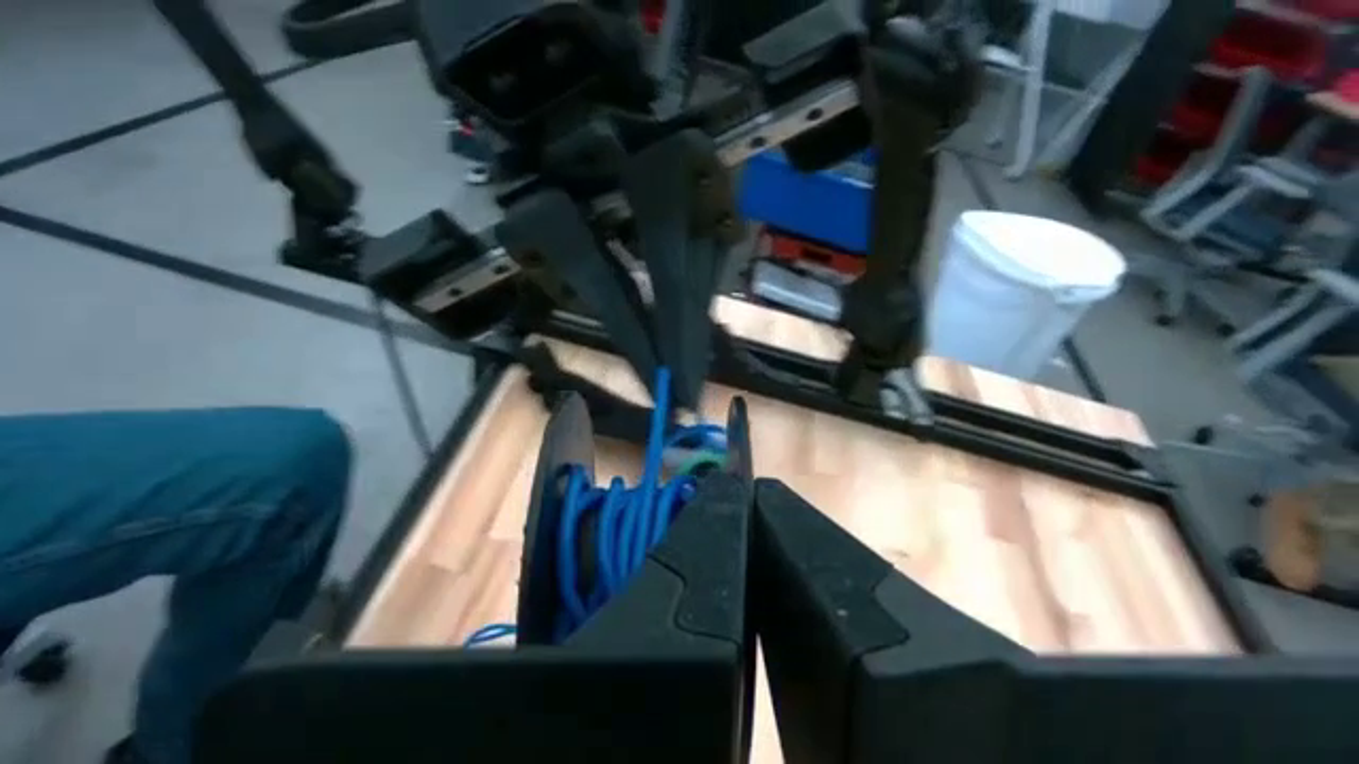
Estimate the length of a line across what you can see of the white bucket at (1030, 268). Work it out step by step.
Real size ≈ 37.1 cm
Edge pixels: (941, 272), (1084, 313)
Size in pixels = sqrt((1084 - 941)^2 + (313 - 272)^2) = 149 px
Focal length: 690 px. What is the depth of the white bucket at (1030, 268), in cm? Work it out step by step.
Distance = focal length * real size / size in pixels = 690 * 37.1 / 149 = 171.8 cm
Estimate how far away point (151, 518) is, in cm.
53.2
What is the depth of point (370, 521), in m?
1.43
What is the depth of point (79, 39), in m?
2.81
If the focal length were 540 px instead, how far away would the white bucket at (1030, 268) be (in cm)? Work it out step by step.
Distance = focal length * real size / size in pixels = 540 * 37.1 / 149 = 134.5 cm
